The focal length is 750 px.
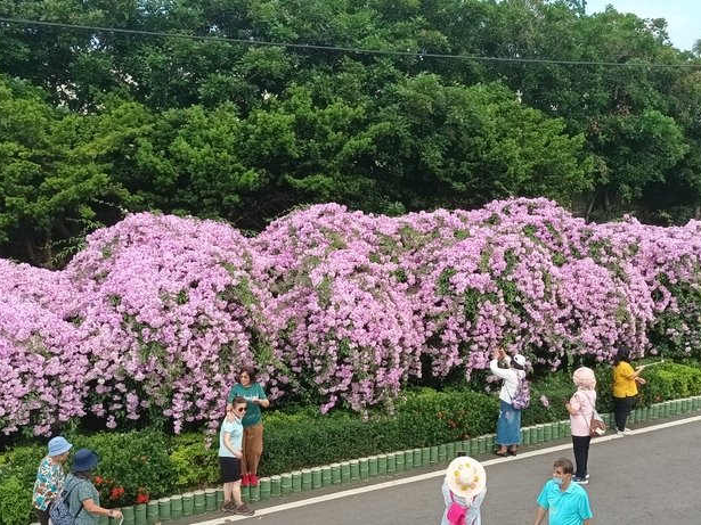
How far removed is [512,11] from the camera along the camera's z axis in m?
19.0

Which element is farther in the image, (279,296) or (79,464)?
(279,296)

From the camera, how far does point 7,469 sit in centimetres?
739

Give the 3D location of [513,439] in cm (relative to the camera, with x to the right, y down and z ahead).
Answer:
(212, 229, 966)

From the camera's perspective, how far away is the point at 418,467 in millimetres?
9356

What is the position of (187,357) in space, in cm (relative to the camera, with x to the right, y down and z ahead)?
(-179, 104, 835)

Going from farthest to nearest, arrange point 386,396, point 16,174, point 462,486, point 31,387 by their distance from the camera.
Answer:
1. point 16,174
2. point 386,396
3. point 31,387
4. point 462,486

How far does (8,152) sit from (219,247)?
505 cm

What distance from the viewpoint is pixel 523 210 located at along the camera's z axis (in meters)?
12.2

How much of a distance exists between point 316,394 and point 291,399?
349 millimetres

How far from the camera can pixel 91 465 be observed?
6.00 meters

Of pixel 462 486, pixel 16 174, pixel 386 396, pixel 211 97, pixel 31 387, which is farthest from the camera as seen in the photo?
pixel 211 97

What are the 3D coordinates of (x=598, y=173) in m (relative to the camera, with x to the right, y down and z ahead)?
(7.02, -2.51, 20.96)

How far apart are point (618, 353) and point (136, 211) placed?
8.93 metres

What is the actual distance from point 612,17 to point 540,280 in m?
14.0

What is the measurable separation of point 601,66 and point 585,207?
5018 millimetres

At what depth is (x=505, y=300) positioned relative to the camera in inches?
417

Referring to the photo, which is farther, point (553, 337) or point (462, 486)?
point (553, 337)

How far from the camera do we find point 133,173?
14247 mm

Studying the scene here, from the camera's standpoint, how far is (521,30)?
63.6ft

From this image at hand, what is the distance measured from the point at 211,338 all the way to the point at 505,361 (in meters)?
3.75

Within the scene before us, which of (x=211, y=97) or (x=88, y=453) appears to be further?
(x=211, y=97)

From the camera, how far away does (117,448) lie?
7.77 meters
